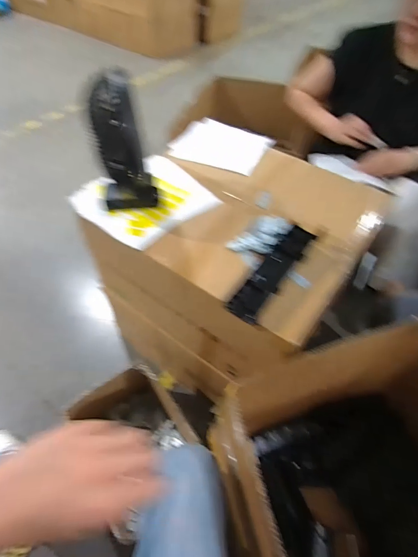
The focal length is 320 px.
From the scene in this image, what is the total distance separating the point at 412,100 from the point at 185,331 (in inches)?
35.97

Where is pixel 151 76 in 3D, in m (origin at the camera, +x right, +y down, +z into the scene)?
(-0.389, -1.333, 2.152)

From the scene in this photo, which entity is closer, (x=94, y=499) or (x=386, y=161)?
(x=94, y=499)

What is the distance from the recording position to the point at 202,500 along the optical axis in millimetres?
432

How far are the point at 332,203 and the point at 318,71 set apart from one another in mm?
523

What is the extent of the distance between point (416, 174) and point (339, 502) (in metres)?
1.05

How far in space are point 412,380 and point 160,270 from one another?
70.1 cm

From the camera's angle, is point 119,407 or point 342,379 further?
point 119,407

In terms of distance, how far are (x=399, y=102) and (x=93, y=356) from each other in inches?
61.01

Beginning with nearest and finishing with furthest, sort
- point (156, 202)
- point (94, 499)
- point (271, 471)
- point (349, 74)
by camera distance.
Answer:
1. point (94, 499)
2. point (156, 202)
3. point (271, 471)
4. point (349, 74)

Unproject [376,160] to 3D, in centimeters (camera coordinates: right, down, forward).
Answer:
(49.4, -34.8, 98.2)

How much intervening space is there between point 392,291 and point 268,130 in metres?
0.75

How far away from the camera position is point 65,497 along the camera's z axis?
0.21m

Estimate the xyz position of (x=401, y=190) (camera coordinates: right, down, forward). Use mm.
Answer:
(560, -255, 967)

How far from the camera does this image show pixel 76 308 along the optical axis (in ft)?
5.01

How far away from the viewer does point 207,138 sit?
874 millimetres

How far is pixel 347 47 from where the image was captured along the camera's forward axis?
97.0 cm

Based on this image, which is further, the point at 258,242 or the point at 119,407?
the point at 119,407

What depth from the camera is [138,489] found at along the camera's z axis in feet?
0.77

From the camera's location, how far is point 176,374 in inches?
38.89

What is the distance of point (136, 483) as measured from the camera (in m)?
0.24

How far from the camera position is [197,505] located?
42.6 cm

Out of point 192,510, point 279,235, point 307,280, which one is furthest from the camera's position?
point 279,235
